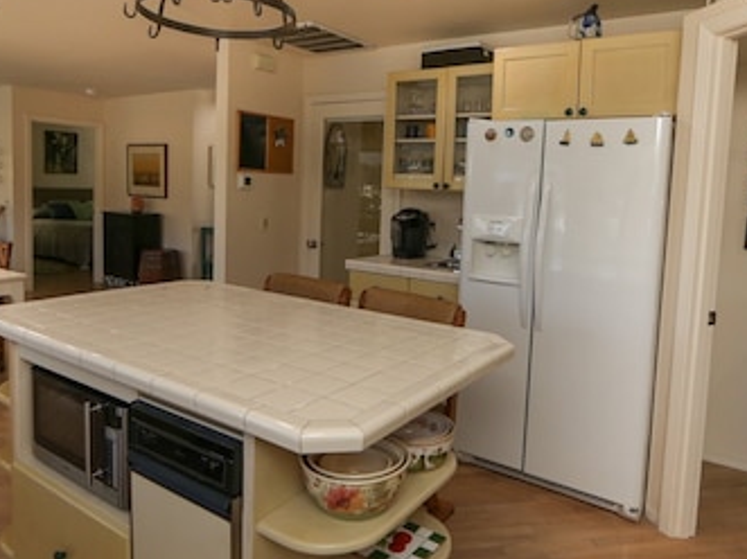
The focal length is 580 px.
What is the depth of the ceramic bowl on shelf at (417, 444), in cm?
152.3
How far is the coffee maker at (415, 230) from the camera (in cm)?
364.6
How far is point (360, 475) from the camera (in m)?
1.26
